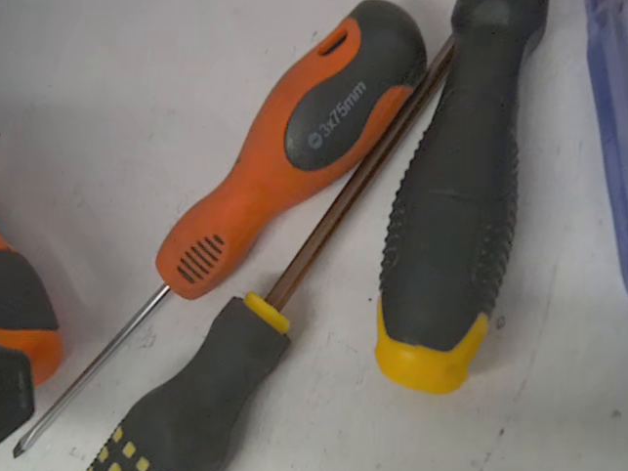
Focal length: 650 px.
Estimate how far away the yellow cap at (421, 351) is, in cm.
12.5
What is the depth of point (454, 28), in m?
0.148
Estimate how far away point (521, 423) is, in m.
0.139
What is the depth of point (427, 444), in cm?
14.6
